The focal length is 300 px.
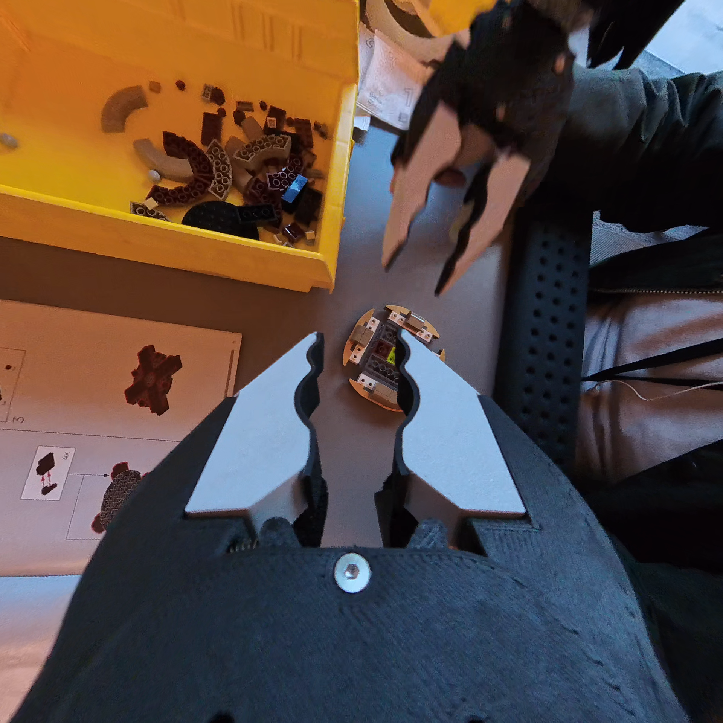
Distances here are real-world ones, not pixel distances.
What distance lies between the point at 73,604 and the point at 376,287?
294 mm

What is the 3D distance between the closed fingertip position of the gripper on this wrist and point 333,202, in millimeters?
162

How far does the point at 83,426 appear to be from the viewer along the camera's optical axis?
23.5 centimetres

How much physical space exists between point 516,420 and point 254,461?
0.300 metres

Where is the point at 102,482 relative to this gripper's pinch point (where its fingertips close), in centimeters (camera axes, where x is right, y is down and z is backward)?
(-19.7, 10.7, -7.9)

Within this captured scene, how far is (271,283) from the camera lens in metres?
0.273

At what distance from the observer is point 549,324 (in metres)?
0.333

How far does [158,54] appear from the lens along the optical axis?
270mm

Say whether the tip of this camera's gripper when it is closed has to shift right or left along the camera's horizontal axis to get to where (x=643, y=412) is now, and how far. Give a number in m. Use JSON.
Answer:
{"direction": "right", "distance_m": 0.300}

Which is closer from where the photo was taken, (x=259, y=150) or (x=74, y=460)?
(x=74, y=460)

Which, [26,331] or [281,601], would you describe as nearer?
[281,601]

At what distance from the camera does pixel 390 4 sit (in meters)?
0.345

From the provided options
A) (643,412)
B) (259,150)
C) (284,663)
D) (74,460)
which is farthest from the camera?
(643,412)

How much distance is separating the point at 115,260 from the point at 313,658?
0.320 m

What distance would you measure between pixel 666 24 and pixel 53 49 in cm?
295.8

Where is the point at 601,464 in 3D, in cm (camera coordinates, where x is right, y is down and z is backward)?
(28.5, 12.2, -35.9)

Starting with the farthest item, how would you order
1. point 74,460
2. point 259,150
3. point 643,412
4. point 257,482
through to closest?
point 643,412 > point 259,150 > point 74,460 > point 257,482

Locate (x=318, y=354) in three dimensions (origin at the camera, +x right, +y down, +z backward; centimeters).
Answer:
(-1.8, -0.3, -12.7)

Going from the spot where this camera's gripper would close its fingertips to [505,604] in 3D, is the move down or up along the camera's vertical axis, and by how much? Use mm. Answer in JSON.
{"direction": "down", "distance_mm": 52}

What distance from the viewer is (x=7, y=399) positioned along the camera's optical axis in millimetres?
225

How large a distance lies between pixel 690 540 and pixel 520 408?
0.528 feet

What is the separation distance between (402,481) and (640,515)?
0.345 m

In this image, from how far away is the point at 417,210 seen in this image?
0.208 meters

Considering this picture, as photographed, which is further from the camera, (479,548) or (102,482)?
(102,482)

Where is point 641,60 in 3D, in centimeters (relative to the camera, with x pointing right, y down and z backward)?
(148.0, -159.4, -160.4)

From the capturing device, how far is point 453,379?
100 mm

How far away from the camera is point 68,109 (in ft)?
0.855
